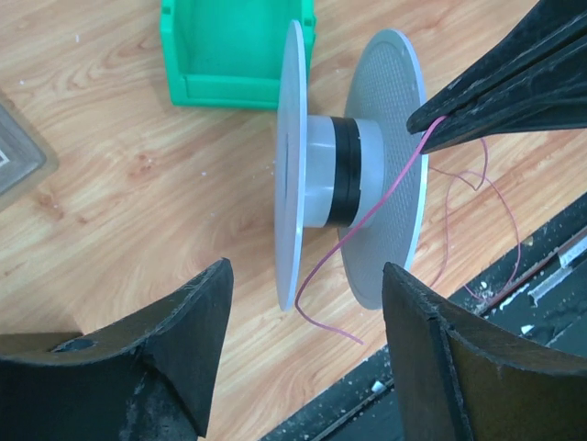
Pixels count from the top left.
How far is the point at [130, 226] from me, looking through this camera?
371 mm.
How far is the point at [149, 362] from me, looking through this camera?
73 mm.
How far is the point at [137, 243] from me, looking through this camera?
370 mm.
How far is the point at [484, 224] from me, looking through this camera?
411 mm.
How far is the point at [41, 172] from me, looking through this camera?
354 mm.
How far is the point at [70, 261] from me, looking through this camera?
362 mm.
